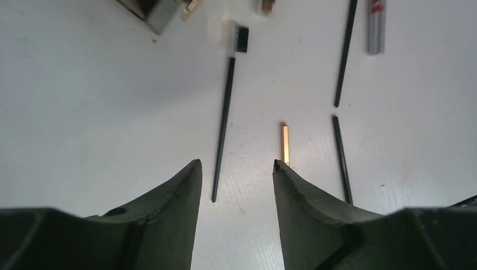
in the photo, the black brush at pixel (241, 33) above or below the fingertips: Above.
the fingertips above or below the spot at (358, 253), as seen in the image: Above.
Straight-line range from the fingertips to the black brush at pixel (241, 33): 0.132 m.
